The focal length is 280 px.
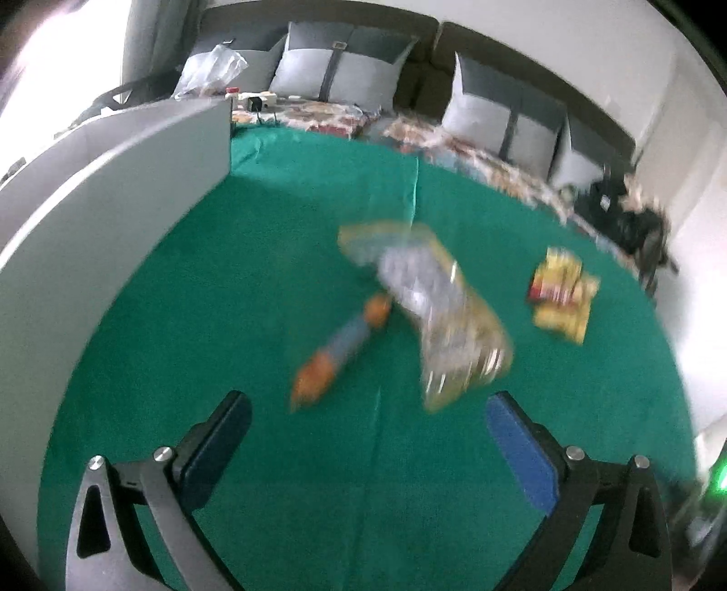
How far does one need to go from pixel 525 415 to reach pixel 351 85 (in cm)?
122.1

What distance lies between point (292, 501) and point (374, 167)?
39.9 cm

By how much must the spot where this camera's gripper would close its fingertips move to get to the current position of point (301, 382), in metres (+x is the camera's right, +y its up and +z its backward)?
(-0.036, -0.004, -0.016)

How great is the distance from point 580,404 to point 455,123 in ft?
3.822

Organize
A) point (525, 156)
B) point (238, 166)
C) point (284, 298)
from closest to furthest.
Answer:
point (284, 298)
point (238, 166)
point (525, 156)

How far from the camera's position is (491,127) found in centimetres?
90.1

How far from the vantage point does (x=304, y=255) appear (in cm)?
22.2

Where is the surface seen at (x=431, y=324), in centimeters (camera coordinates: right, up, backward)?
(4.2, -0.9, -17.8)

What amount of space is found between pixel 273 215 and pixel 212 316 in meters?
0.124

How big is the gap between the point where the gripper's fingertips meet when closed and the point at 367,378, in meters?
0.039

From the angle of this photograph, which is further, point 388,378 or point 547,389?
point 547,389

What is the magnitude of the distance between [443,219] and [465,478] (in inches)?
10.89

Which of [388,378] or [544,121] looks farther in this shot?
[544,121]

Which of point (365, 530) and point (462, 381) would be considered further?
point (462, 381)

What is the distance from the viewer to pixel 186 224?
213 millimetres

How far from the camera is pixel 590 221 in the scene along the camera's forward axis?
82.9 centimetres

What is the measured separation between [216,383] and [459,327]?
159mm

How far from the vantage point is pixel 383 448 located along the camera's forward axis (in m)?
0.144

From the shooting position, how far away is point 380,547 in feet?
0.351

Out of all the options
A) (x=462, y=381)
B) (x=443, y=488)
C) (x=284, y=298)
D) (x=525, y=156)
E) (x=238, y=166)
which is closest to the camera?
(x=443, y=488)

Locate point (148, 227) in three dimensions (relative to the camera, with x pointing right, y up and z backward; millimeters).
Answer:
(-182, 69, -172)

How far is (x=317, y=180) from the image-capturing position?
12.07 inches

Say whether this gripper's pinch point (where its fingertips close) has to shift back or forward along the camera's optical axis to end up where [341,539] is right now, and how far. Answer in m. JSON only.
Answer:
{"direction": "back", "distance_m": 0.024}

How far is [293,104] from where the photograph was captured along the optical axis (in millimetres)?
807

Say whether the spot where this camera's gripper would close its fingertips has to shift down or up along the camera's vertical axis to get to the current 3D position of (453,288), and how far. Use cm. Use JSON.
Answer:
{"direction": "up", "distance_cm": 5.1}

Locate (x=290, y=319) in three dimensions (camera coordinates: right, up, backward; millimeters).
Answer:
(-51, -6, -182)

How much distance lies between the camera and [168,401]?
0.413 ft
